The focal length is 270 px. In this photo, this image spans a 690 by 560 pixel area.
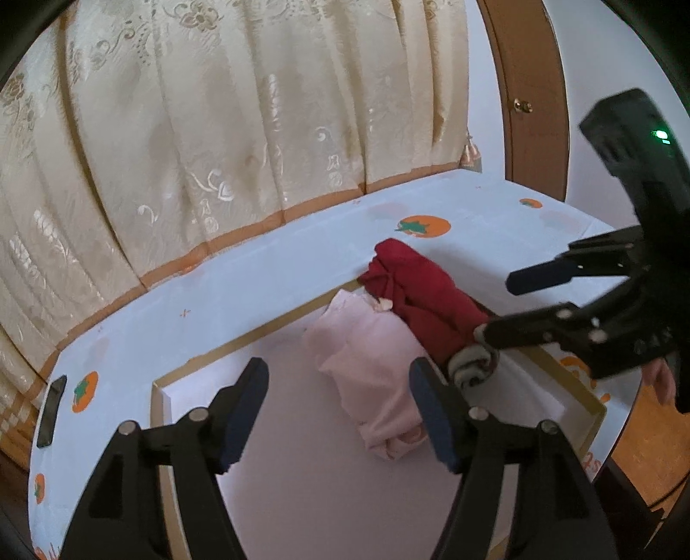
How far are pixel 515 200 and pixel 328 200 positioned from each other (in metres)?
0.386

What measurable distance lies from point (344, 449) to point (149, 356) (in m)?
0.291

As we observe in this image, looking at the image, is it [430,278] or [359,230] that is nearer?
[430,278]

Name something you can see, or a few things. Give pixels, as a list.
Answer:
- brown door [531, 108]

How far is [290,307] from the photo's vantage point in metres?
0.305

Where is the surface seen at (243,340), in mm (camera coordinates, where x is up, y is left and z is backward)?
(-45, 92, -246)

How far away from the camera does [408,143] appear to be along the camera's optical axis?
503 mm

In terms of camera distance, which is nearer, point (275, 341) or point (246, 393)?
point (246, 393)

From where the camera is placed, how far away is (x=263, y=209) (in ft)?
1.558

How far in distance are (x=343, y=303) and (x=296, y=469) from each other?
144 mm

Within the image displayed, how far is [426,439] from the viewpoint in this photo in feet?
0.520

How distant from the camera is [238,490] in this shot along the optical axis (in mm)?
149

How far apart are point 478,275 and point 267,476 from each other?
292 mm

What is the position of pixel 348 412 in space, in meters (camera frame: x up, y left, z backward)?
(-0.084, -0.008, -0.176)

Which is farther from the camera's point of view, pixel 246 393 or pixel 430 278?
pixel 430 278

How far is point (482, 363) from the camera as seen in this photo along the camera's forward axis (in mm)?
147

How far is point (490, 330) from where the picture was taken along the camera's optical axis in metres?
0.130

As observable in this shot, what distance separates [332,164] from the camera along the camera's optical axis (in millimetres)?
474
